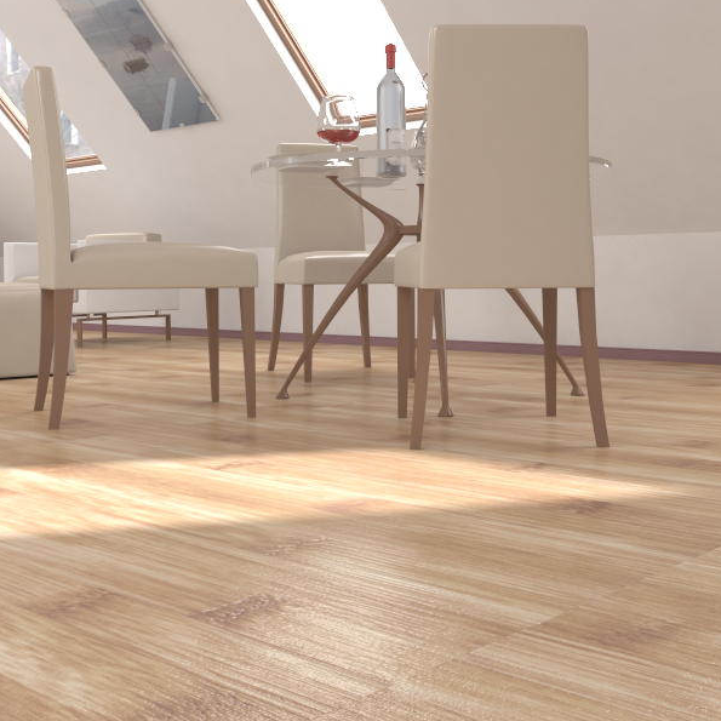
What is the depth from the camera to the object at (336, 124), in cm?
325.0
